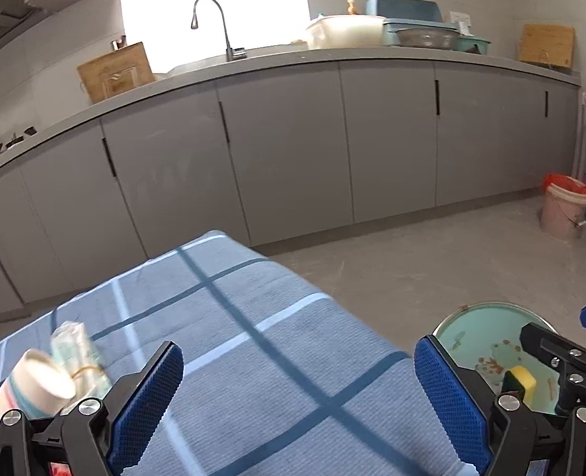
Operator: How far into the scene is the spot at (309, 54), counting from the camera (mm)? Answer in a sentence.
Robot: In this image, the depth of the spot at (309, 54) is roughly 925 millimeters.
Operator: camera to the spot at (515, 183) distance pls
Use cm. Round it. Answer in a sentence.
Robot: In this image, the depth of the spot at (515, 183) is roughly 136 centimeters.
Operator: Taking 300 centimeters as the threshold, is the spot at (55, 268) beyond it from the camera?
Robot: no
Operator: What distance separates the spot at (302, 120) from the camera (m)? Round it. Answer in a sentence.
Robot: The camera sees the spot at (302, 120) at a depth of 1.05 meters.
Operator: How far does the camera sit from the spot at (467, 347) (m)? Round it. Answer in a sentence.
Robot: The z-distance from the camera to the spot at (467, 347) is 0.40 meters.
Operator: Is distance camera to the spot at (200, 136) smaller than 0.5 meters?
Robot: no
